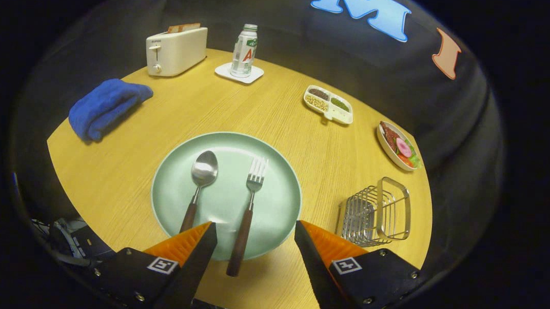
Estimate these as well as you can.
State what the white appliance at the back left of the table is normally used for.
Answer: Toasting bread
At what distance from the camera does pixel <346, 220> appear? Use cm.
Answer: 22.2 cm.
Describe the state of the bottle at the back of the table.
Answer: It is standing upright.
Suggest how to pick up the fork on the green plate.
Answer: Grip it by its dark handle and lift it gently so it doesn't scrape the plate.
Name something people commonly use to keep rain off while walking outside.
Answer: An umbrella
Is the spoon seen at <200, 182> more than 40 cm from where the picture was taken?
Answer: No.
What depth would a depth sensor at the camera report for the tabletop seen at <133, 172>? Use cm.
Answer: 18.8 cm.
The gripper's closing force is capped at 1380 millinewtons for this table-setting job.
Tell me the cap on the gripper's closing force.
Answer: 1380 millinewtons
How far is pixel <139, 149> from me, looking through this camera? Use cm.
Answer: 21.5 cm.
